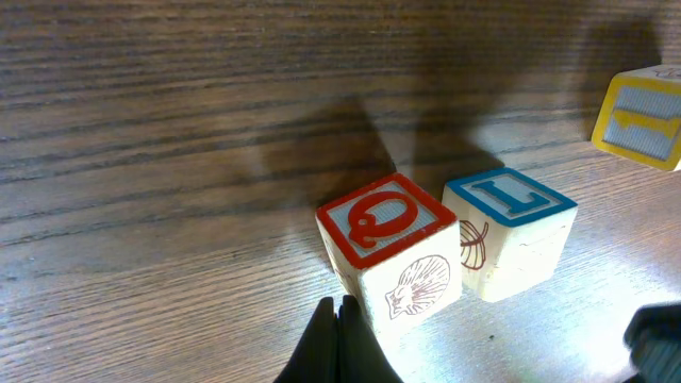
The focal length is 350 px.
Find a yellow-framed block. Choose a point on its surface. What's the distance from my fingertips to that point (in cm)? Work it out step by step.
Where the fingertips would meet: at (338, 314), depth ~ 9.5 cm
Yellow-framed block: at (644, 117), depth ~ 12.6 cm
Ahead = object depth - fingertip depth = 12.6 - 9.5 = 3.1 cm
Right of the fingertips ~ 11.2 cm
Down from the fingertips ~ -6.1 cm
Straight-line distance = sqrt(ahead**2 + right**2 + down**2) = sqrt(3.1**2 + 11.2**2 + (-6.1)**2) = 13.1 cm
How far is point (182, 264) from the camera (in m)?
0.09
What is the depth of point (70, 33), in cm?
6.4
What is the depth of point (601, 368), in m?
0.32
